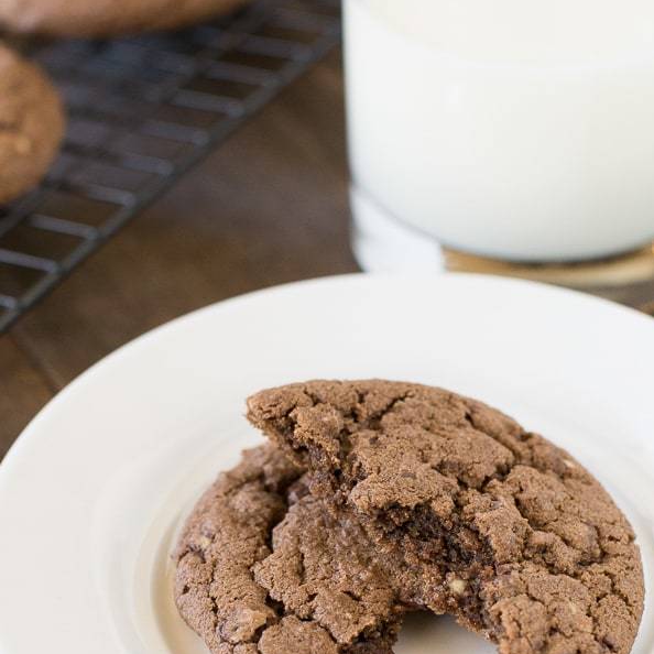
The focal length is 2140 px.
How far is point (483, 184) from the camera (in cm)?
46.6
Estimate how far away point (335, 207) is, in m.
0.535
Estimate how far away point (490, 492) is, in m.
0.385
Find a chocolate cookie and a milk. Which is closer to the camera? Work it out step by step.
Chocolate cookie: at (476, 526), depth ≈ 37.6 cm
Milk: at (535, 76), depth ≈ 44.4 cm
Depths: 37.6 < 44.4
Answer: chocolate cookie
